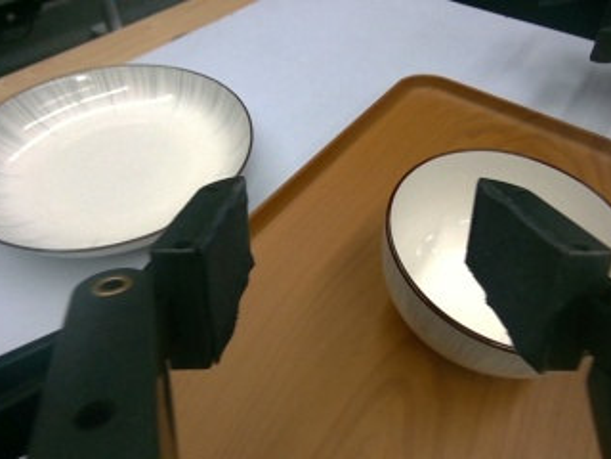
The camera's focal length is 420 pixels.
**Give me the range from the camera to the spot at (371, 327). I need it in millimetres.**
About 220 mm from the camera.

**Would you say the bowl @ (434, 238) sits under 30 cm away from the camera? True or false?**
true

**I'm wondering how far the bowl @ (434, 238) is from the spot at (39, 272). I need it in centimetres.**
It's about 22.2 cm.

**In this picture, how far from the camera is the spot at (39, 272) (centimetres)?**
Approximately 24.6 cm.

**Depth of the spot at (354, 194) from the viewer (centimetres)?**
It's about 28.5 cm away.

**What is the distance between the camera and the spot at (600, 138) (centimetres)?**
It's about 31.2 cm away.

